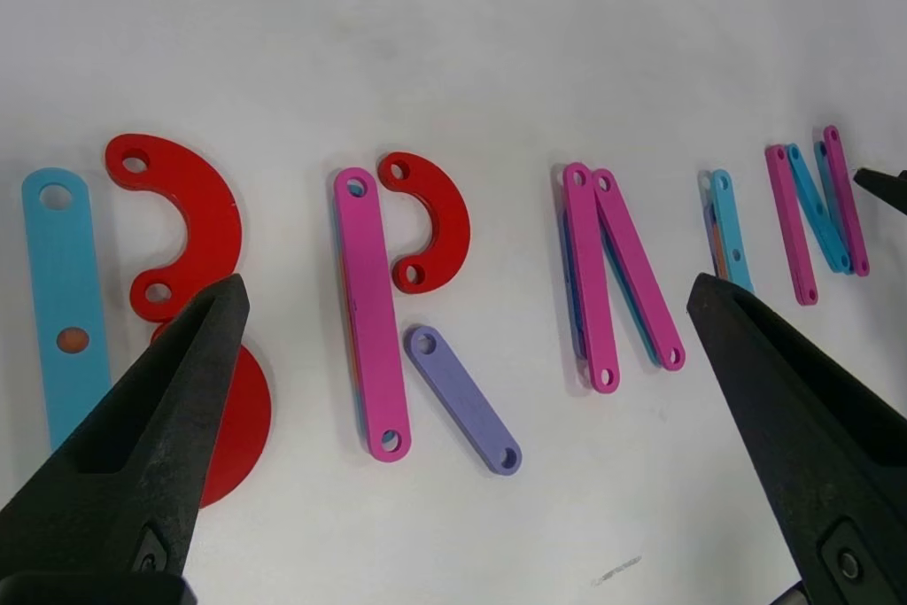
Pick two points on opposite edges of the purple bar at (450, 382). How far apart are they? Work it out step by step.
Real size ≈ 9.0 cm
Opposite edges: (411, 327), (515, 472)
Apparent size = sqrt((515 - 411)^2 + (472 - 327)^2) = 178 px
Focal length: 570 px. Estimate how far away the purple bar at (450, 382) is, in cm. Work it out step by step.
Depth = focal length * real size / apparent size = 570 * 9.0 / 178 = 28.8 cm
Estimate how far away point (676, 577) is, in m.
0.337
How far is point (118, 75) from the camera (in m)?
0.224
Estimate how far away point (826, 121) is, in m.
0.496
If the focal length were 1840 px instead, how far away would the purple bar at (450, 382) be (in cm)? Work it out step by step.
Depth = focal length * real size / apparent size = 1840 * 9.0 / 178 = 93.0 cm
